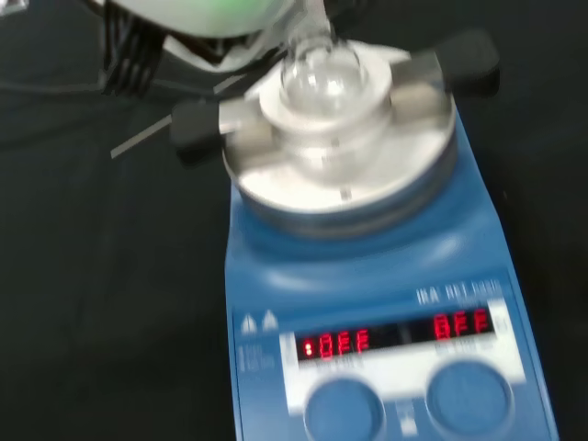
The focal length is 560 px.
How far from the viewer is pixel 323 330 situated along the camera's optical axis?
0.31 m

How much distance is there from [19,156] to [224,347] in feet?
1.02

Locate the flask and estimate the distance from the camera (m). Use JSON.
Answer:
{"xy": [322, 77], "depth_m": 0.307}

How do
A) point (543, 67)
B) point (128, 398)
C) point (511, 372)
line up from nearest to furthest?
point (511, 372) < point (128, 398) < point (543, 67)

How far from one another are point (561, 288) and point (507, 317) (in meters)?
0.08

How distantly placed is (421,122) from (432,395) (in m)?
0.15

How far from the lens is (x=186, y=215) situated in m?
0.45

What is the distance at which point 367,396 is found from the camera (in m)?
0.29

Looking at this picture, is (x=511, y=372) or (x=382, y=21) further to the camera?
(x=382, y=21)

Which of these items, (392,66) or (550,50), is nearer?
(392,66)

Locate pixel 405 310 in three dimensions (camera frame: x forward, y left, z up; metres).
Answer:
(0.302, -0.059, -0.048)

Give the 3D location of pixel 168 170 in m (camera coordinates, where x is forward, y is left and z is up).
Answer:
(0.487, 0.111, 0.044)

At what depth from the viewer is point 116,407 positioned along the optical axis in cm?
36.2

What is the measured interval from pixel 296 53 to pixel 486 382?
20.0cm

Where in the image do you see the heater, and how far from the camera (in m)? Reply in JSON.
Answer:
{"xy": [386, 313], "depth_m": 0.304}

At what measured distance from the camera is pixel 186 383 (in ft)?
1.19

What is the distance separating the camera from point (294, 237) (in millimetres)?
337

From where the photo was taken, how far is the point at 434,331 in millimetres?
295

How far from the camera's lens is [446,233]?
315 millimetres
